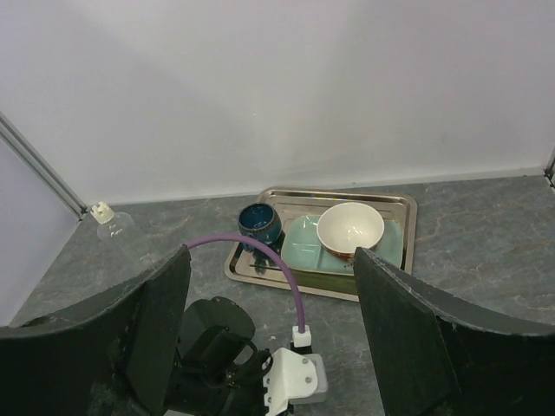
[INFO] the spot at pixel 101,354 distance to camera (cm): 7.2
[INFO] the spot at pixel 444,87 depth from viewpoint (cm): 60.7
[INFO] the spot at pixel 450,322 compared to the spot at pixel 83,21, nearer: spot at pixel 450,322
